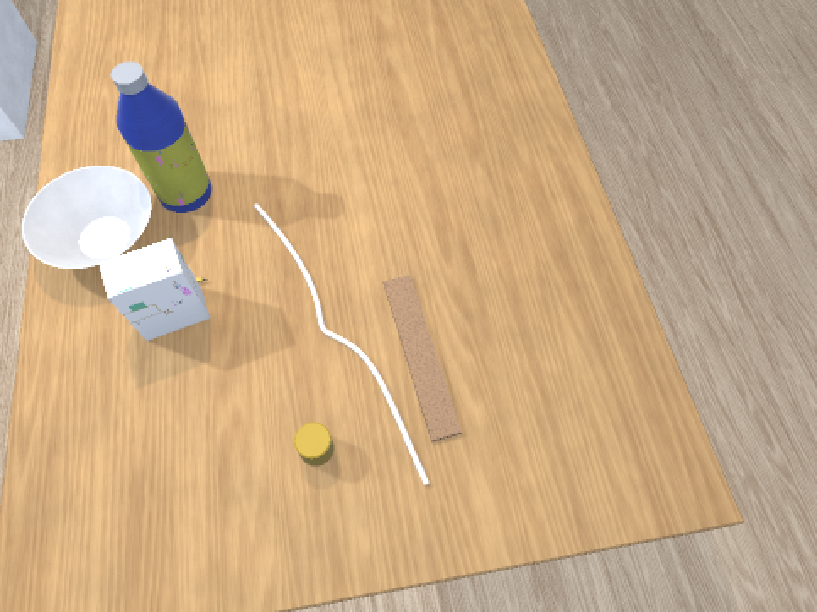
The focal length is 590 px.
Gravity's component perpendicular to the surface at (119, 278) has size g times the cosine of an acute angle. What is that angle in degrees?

~0 deg

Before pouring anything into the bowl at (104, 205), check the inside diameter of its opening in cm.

~13 cm

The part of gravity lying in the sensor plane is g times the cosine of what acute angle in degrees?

~63 deg

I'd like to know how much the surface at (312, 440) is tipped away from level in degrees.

~0 deg

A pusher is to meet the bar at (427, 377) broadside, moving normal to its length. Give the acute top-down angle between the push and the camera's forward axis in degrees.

~74 deg

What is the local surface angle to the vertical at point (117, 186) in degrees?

~41 deg

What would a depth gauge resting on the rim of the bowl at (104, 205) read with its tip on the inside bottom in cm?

~4 cm

